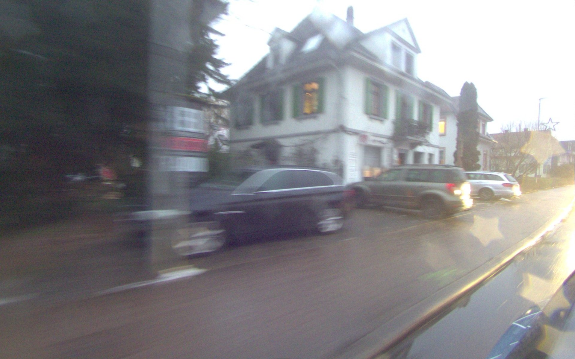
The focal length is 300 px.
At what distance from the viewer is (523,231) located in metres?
7.66

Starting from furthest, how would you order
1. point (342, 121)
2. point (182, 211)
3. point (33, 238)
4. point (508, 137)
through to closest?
point (508, 137)
point (342, 121)
point (33, 238)
point (182, 211)

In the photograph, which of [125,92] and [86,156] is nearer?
[125,92]

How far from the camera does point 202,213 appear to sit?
465cm

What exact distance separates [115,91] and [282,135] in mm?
11317

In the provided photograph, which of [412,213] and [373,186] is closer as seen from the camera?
[412,213]

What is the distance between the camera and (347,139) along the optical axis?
1339 cm

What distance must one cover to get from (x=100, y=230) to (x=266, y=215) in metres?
3.72

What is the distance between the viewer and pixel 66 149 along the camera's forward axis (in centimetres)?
654

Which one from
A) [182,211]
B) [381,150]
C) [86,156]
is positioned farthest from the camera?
[381,150]

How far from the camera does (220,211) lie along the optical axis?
4.74 metres

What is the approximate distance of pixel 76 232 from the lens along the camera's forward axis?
19.3 ft

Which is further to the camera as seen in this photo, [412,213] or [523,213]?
[523,213]

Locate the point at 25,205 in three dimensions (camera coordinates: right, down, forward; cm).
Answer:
(-602, 65, 692)

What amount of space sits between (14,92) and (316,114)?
1167 centimetres

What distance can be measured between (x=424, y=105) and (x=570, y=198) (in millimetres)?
10818

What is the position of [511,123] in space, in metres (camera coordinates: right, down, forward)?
(21.45, -4.76, 27.99)

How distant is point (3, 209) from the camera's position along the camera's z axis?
5.82 m

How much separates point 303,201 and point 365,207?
5.80 metres

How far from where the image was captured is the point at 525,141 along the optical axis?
2776cm

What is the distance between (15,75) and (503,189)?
61.1ft

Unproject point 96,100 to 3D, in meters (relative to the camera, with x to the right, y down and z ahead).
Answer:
(-3.39, -1.31, 5.37)

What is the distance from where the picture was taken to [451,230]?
23.9 ft
